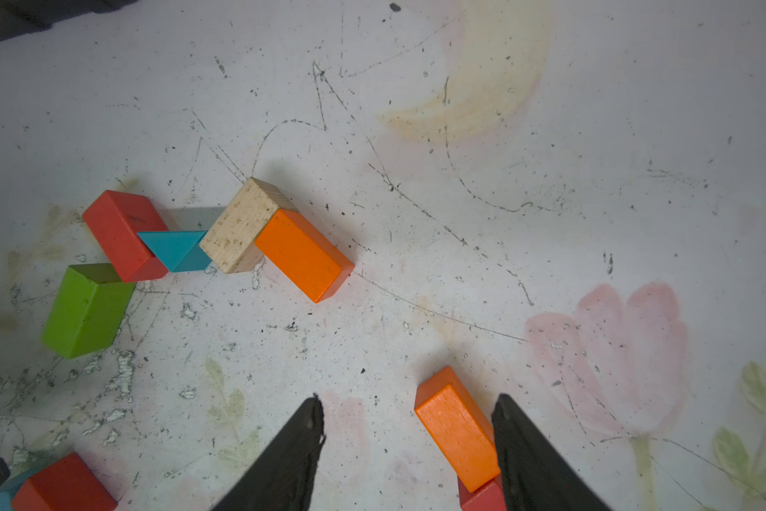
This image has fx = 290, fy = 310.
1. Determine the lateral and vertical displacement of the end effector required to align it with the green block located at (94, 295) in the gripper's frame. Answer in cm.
23.2 to the left; 3.5 down
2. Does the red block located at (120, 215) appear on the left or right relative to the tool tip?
left
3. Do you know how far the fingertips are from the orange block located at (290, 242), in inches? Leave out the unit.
5.4
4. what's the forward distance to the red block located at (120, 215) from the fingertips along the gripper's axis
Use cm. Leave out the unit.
13.3
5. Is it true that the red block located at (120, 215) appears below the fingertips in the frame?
no
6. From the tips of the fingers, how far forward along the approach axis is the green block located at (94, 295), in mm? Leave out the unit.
113
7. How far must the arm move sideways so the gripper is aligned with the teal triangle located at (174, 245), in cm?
16.5 to the left
